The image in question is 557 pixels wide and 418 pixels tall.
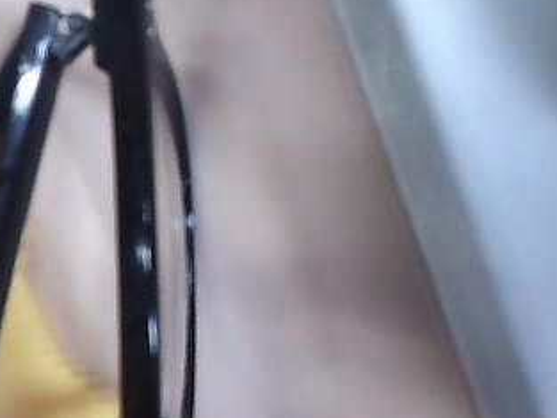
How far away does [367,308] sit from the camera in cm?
16.7

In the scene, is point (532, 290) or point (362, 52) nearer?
point (362, 52)

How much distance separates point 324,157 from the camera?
0.160 meters

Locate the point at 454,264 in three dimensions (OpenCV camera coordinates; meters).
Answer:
(0.037, 0.012, 0.172)

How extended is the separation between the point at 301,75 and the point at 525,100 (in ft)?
0.167

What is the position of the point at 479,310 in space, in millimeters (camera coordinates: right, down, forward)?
(43, 22, 176)

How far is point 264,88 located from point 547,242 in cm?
7.3

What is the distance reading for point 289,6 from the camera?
15.3cm

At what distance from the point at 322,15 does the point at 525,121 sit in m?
0.051

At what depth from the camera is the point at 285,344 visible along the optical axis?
163mm

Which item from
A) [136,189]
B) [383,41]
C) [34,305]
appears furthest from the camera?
[383,41]

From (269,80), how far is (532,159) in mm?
61

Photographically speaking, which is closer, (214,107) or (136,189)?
(136,189)

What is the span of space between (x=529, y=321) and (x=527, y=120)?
0.044 meters

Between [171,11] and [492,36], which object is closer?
[171,11]

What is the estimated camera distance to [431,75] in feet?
0.541

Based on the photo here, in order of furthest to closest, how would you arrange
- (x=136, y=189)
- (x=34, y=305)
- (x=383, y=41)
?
(x=383, y=41), (x=34, y=305), (x=136, y=189)

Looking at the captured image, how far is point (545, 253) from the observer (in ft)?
0.589

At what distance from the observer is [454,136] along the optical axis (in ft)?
0.553

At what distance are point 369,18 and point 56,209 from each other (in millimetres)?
70

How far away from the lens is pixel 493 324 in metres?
0.177

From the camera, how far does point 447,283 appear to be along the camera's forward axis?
0.172 metres

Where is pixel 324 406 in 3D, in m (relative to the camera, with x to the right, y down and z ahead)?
(0.009, 0.040, 0.168)
